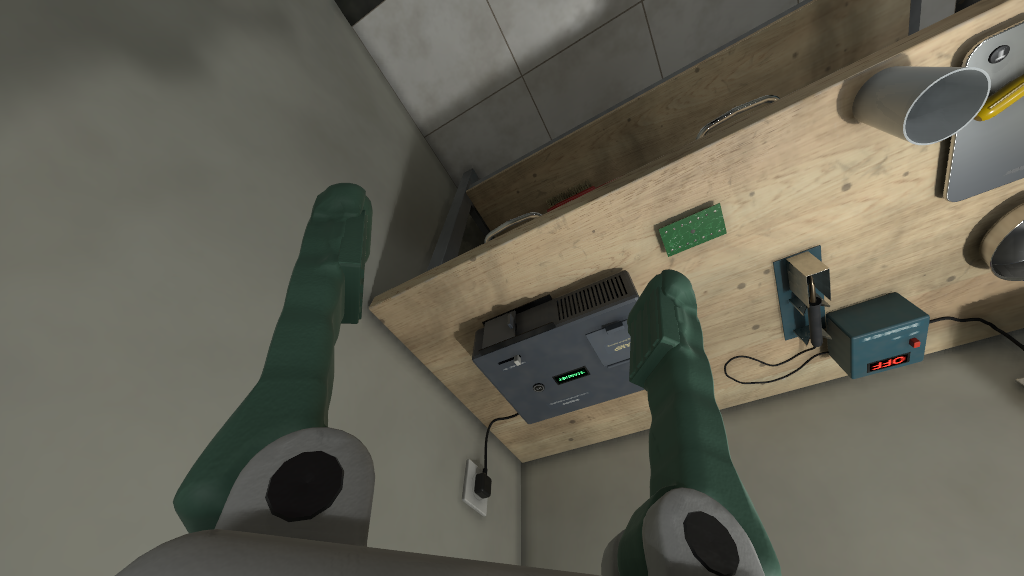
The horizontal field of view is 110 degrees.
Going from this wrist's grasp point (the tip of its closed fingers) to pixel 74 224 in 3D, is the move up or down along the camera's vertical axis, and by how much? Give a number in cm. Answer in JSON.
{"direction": "up", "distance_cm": 5.3}

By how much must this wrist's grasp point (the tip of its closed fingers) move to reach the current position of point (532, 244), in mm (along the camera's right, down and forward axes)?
(33, -61, 456)

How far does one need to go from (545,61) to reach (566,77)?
84 mm

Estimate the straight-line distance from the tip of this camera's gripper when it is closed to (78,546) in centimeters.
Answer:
42.7

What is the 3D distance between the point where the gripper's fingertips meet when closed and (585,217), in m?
0.45

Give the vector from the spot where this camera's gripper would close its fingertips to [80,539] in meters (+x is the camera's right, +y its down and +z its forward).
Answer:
(-0.341, 0.208, 0.151)

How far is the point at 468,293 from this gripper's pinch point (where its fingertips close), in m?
0.52

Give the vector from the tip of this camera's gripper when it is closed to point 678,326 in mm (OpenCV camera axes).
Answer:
(51, 22, -23)

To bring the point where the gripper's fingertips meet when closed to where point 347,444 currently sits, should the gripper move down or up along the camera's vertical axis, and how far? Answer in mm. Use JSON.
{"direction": "down", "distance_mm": 34}

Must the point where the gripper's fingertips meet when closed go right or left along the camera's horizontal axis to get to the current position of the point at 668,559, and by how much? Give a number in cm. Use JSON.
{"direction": "right", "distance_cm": 2.4}

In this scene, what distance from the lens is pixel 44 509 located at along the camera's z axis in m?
0.28

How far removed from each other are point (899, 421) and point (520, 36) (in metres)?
1.32

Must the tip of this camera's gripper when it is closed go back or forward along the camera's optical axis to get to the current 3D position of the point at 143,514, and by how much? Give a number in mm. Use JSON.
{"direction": "forward", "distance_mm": 186}

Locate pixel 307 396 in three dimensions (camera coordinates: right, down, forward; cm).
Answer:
(-3.5, 1.9, 6.3)

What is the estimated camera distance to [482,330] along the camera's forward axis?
2.222 feet

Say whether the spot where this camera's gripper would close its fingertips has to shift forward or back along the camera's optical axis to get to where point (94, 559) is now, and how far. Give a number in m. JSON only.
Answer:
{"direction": "forward", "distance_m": 0.153}

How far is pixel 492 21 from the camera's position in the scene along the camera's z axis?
110.4 centimetres

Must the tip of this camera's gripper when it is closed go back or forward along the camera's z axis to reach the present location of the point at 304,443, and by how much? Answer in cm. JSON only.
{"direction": "back", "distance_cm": 8.1}

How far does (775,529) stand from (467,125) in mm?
1344

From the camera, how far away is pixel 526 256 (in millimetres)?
605
